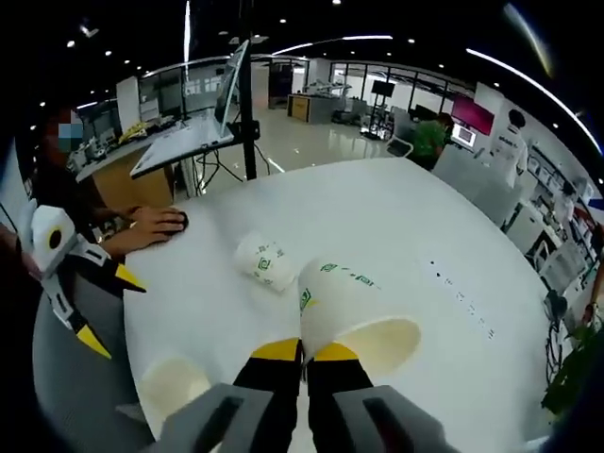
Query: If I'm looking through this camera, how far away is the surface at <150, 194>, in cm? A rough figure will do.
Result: 138cm
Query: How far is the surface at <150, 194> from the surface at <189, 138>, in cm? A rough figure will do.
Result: 145cm
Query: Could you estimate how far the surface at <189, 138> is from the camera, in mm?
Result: 423mm
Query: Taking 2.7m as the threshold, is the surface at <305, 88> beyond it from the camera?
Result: yes
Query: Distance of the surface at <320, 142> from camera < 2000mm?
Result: no
